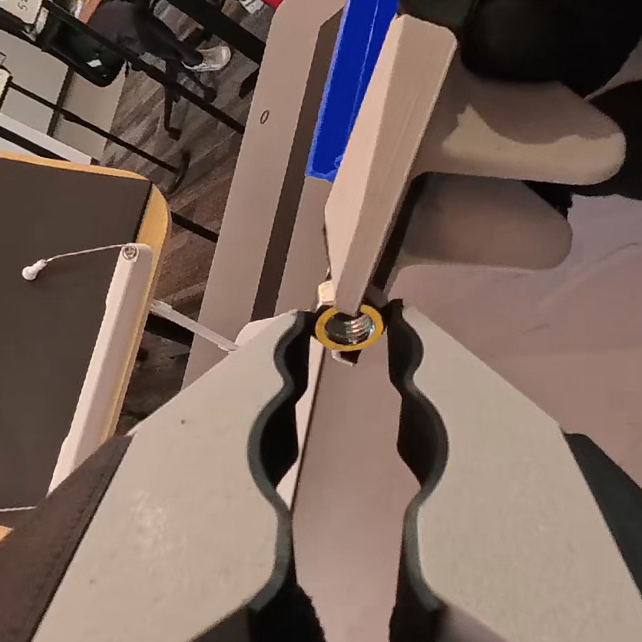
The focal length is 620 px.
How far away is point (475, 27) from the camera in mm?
143

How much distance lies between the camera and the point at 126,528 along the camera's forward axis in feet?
0.26

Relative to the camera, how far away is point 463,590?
0.07 metres

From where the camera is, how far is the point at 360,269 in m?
0.13

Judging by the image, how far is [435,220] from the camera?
0.17 meters

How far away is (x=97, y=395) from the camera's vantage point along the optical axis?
1.498 ft

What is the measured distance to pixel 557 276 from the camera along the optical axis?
0.38m

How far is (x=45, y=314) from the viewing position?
49.6 cm
